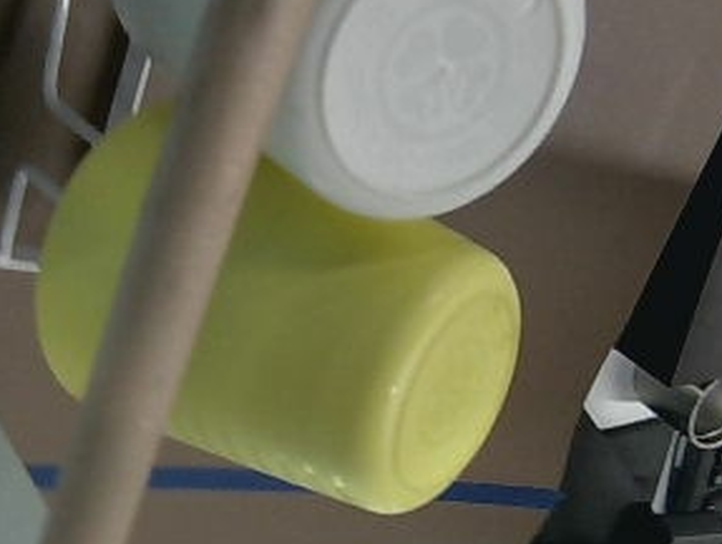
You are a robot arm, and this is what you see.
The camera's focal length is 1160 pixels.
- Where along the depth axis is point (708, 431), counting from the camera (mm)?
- 668 millimeters
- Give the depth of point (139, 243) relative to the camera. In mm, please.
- 166 millimeters
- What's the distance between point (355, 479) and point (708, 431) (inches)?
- 19.3 inches
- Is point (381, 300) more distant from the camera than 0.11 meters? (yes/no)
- yes
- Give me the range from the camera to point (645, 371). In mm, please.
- 612 millimeters
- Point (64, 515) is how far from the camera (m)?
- 0.179 meters
